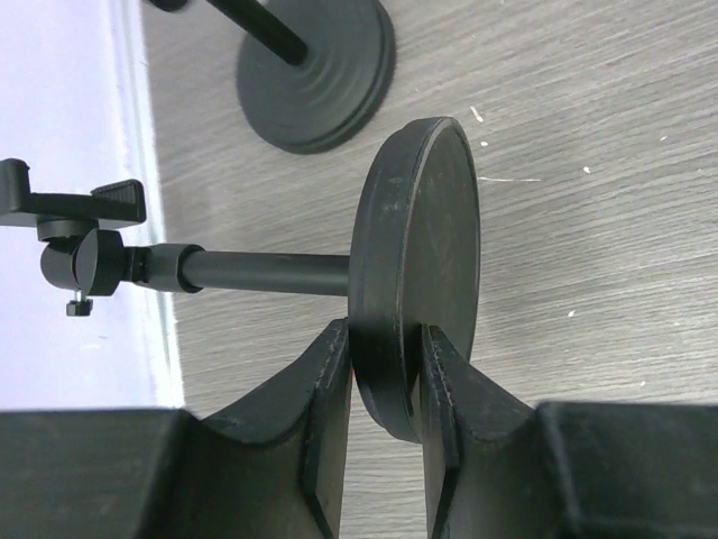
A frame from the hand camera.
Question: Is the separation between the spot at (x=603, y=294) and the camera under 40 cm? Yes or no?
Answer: Yes

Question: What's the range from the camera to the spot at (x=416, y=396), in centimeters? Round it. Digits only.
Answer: 13

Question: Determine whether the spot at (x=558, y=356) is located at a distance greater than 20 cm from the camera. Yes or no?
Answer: Yes

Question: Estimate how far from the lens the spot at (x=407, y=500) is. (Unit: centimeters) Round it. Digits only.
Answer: 27

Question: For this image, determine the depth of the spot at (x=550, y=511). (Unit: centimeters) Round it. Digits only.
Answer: 4

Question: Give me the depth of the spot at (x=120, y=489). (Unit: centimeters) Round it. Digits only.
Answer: 3

